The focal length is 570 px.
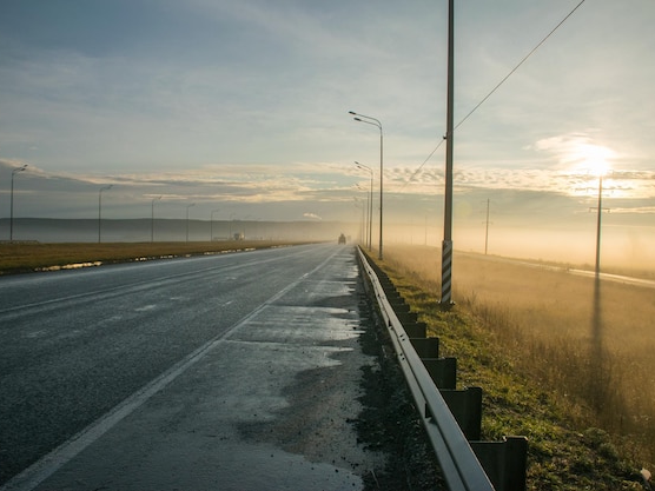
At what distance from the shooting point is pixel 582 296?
28.6m

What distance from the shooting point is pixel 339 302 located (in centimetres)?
1583

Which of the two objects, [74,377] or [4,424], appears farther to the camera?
[74,377]

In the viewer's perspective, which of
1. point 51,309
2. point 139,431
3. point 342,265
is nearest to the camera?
point 139,431

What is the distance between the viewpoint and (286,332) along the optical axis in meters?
10.4

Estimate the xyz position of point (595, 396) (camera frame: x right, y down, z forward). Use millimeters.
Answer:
(3712, 2090, 7801)

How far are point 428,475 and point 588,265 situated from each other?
66.6 meters

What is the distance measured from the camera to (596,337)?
52.4ft

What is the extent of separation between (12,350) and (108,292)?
8.54m

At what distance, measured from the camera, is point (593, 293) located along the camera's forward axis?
2968 centimetres

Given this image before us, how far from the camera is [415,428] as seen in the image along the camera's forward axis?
497 cm

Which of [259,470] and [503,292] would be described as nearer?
[259,470]

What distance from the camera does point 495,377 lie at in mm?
7380

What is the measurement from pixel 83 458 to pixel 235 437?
1178 millimetres

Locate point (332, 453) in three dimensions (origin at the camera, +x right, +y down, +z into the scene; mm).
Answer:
(42, 1630, 4417)

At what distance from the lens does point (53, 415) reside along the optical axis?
526cm

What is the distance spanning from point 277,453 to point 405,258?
58498 millimetres

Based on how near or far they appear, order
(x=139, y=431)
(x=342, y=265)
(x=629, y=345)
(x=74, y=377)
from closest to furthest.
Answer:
(x=139, y=431)
(x=74, y=377)
(x=629, y=345)
(x=342, y=265)

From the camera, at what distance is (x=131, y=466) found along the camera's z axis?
4078mm

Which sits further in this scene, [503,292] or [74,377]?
[503,292]

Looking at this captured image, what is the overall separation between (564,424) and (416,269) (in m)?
34.9

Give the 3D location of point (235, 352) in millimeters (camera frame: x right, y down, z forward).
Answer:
(-1380, 1603, 8457)

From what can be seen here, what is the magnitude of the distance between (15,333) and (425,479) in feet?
26.5
